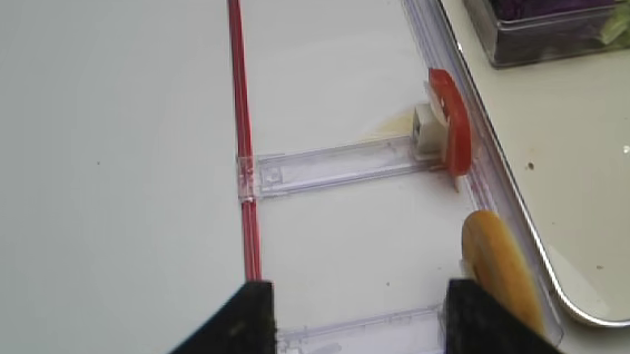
1. How far does the TCP still need to travel forward to reach the level of the red strip at pixel (250, 229)? Measure in cm. Number only.
24.7
2. Compared with the jaws, is the red strip at pixel (250, 229) on the left or the right?
left
